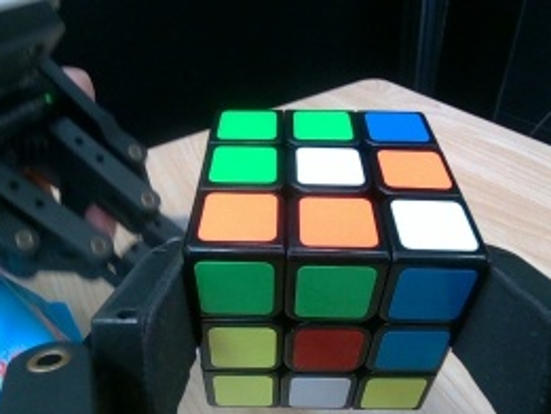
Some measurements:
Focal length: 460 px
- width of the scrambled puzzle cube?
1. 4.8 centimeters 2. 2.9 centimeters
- 1
